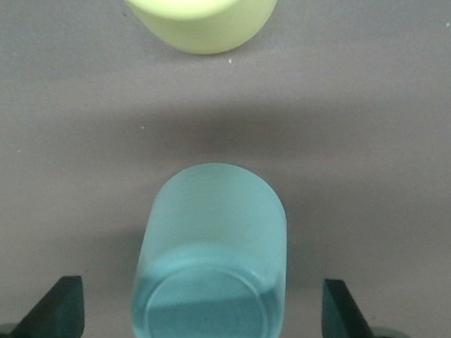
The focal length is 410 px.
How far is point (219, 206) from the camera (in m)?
0.173
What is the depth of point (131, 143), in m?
0.217
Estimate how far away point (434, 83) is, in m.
0.209
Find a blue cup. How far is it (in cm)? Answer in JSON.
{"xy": [208, 291], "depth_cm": 14.2}
